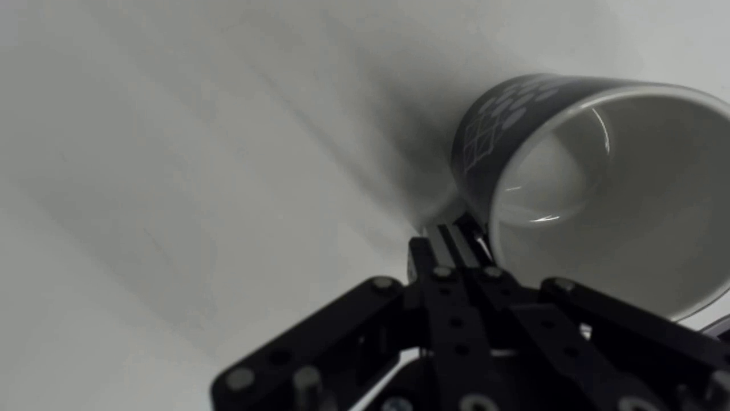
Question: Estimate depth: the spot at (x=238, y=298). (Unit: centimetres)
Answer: 26.6 centimetres

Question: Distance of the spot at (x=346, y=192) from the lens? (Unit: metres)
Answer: 0.238 metres

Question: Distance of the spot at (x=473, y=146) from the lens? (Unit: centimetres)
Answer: 18.1 centimetres

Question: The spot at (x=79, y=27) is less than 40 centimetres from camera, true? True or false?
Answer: true

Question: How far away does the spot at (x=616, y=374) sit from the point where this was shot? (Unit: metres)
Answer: 0.080 metres

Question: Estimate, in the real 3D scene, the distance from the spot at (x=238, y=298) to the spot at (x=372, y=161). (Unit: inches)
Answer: 4.9 inches

